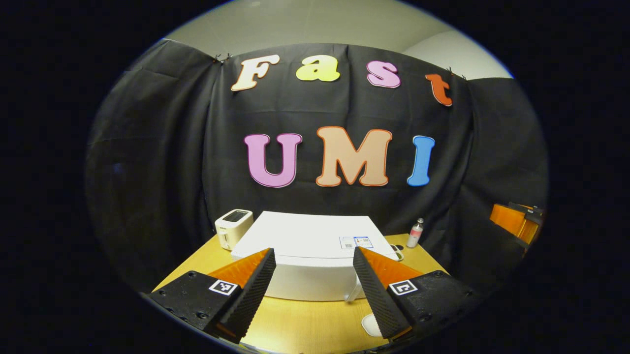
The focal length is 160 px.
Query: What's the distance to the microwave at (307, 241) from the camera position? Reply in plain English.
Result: It's roughly 36.1 centimetres from the lens.
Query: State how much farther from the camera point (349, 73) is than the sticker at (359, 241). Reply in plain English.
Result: Roughly 26.0 centimetres.
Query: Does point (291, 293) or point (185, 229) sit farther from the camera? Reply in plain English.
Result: Looks like point (185, 229).
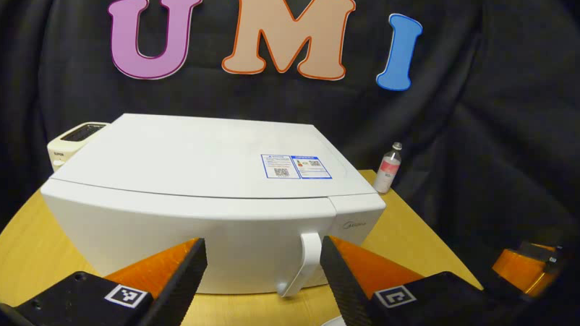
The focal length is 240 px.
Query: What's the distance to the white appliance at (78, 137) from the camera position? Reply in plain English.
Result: It's roughly 38.0 centimetres from the lens.
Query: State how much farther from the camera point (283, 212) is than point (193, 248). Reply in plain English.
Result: Roughly 8.7 centimetres.
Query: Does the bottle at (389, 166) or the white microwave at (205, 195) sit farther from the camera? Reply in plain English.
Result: Looks like the bottle.
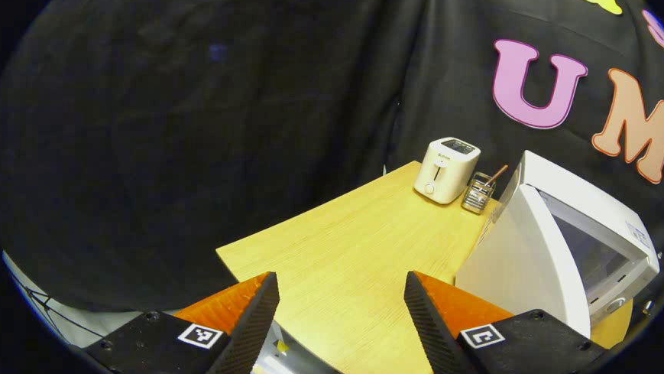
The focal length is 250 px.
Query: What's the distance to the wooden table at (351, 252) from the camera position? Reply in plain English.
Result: It's roughly 41.1 centimetres from the lens.
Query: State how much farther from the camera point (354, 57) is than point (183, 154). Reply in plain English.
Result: Roughly 14.8 centimetres.
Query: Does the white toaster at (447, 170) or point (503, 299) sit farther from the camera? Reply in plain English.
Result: Looks like the white toaster at (447, 170).
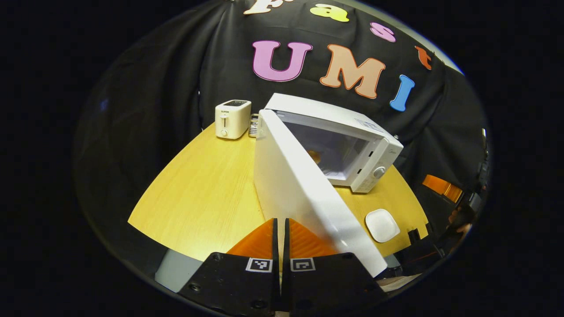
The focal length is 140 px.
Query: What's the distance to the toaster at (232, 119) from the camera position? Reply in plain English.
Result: It's roughly 52.2 centimetres from the lens.
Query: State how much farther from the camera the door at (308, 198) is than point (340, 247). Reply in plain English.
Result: Roughly 3.8 centimetres.
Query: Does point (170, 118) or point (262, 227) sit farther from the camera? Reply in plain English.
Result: Looks like point (170, 118).
